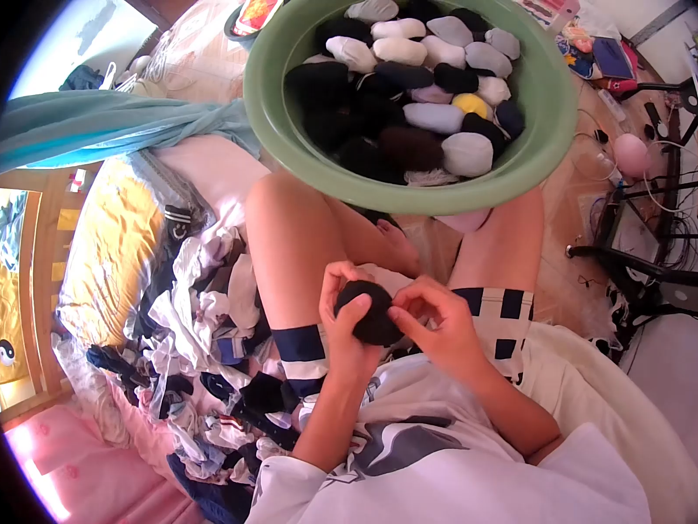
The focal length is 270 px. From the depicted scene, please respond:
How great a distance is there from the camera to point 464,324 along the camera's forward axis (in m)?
0.253

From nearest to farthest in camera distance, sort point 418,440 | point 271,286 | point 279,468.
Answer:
point 418,440, point 279,468, point 271,286

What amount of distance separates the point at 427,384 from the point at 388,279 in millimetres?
251

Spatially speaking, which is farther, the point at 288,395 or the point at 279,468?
the point at 288,395

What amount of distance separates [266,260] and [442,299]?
0.264 m

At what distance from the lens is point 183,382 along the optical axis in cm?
55.6

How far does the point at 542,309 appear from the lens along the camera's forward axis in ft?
2.657

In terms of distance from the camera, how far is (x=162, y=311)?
46.4cm

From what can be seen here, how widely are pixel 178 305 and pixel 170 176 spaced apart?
315 millimetres

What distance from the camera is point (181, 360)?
56.3 centimetres

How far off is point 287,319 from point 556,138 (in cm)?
45.1

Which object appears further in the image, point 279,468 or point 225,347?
point 225,347

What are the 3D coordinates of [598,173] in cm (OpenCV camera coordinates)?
(100.6, -38.5, 69.6)

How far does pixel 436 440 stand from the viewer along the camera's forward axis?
0.265 m

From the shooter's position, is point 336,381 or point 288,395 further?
point 288,395

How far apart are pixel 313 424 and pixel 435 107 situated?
0.477m

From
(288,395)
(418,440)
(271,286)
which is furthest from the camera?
(288,395)

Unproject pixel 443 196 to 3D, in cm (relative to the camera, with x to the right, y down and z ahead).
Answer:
(9.8, -6.9, 26.3)

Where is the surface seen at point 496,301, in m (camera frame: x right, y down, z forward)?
(0.223, 0.060, 0.360)

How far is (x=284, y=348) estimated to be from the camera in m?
0.407

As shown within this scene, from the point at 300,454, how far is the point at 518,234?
0.478 m

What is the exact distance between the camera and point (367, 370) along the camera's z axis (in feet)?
0.966

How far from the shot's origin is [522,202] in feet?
1.256
